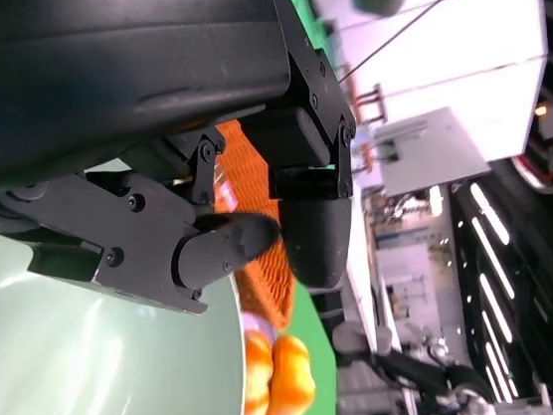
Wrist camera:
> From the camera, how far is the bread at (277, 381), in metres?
0.42 metres
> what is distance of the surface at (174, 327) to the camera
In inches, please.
11 inches
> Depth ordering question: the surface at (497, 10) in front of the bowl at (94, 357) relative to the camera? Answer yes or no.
No
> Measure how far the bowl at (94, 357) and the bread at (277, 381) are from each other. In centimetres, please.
22 centimetres
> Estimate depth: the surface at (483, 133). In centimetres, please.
229 centimetres
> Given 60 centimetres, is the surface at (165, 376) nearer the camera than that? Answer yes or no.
Yes
